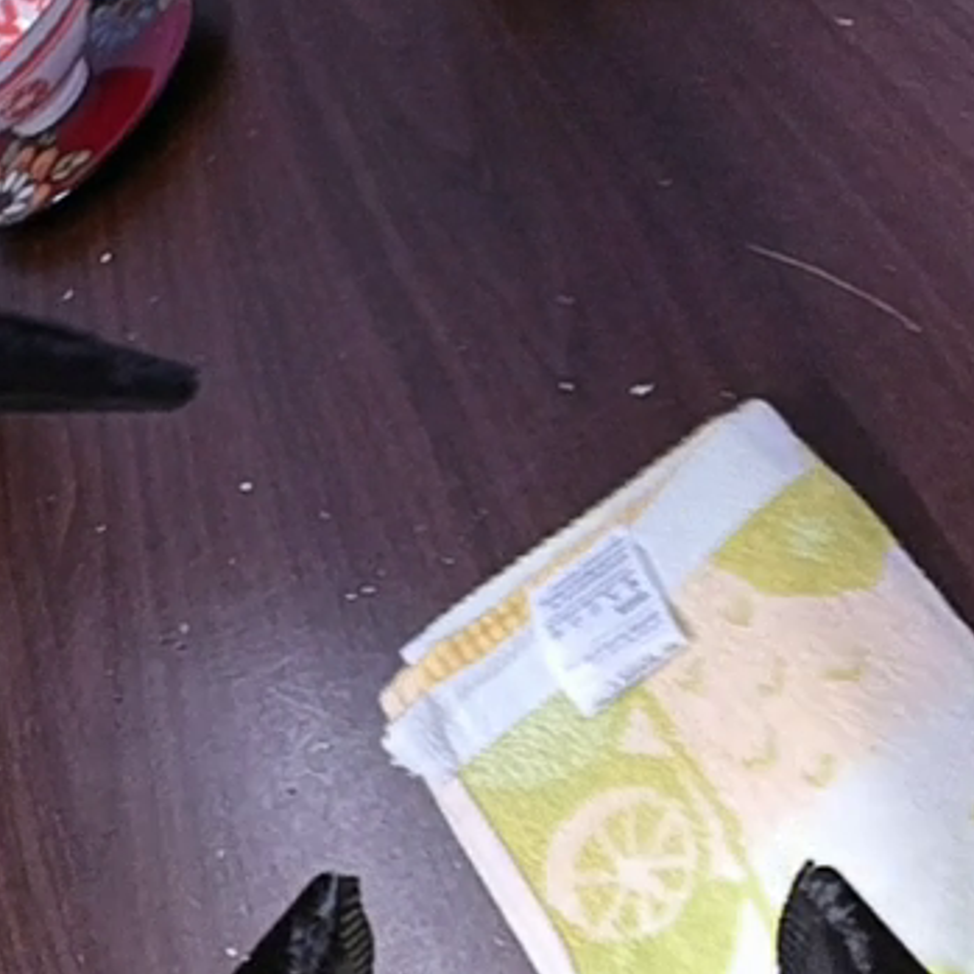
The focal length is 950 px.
### Suppose a robot must pull the towel located at (718,690), not push it, so it ends up further off-centre in the image. Which side of the towel located at (718,690) should the gripper hold, left or right?
right

### If someone accidentally deleted half the image and the part of the towel located at (718,690) survived, which half went, left or right?
left

